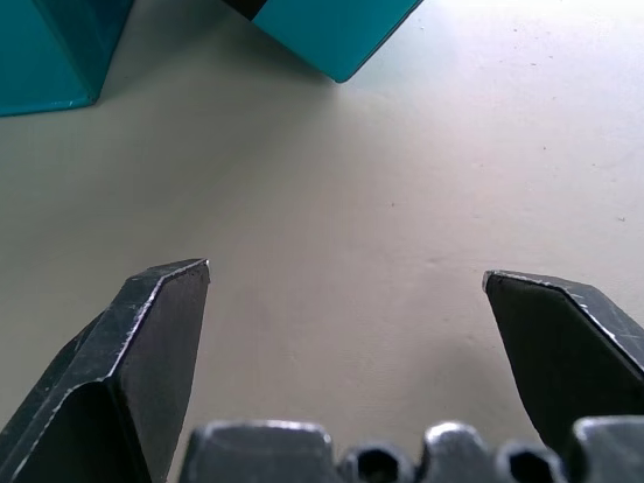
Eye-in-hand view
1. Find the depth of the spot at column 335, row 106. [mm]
~164 millimetres
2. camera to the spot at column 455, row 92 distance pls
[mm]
~167 millimetres
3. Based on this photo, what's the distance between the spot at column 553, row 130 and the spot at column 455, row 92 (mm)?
~36 millimetres
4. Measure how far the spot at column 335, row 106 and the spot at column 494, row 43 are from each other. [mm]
~73 millimetres
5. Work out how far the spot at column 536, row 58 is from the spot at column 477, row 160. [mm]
~62 millimetres
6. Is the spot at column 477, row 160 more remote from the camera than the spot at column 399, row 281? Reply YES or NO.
YES
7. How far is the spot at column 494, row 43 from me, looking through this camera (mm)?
~184 millimetres
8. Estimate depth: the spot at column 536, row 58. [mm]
~177 millimetres
